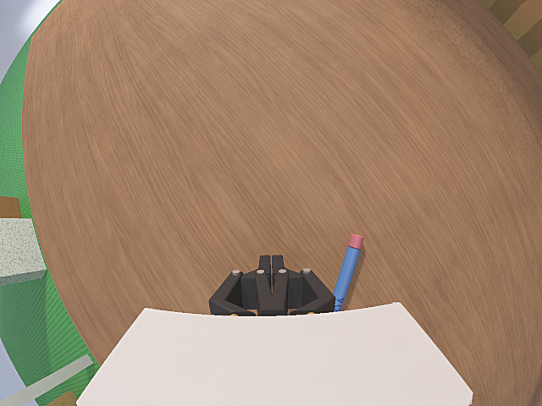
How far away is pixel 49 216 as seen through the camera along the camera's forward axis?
0.212 meters

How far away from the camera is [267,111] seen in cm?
18.0

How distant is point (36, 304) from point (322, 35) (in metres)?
2.212

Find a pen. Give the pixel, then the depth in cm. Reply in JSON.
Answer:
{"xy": [347, 270], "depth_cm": 15.5}

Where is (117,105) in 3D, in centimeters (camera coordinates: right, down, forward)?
(-17.3, -11.0, 20.3)

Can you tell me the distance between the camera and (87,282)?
0.646 feet

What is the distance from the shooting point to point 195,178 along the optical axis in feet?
0.604

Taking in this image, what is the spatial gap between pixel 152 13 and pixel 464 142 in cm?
39.9

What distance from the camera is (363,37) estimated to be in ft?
0.566

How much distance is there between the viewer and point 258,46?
0.185m

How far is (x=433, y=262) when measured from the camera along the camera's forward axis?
155mm

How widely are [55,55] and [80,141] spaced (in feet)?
0.982

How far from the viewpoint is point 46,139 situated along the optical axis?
0.224 meters

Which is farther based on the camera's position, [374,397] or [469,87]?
[469,87]

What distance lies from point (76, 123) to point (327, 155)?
0.307 meters

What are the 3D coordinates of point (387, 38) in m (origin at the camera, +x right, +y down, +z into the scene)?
(0.117, -0.166, 0.169)

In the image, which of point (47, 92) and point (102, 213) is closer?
point (102, 213)

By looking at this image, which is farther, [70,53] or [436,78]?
[70,53]
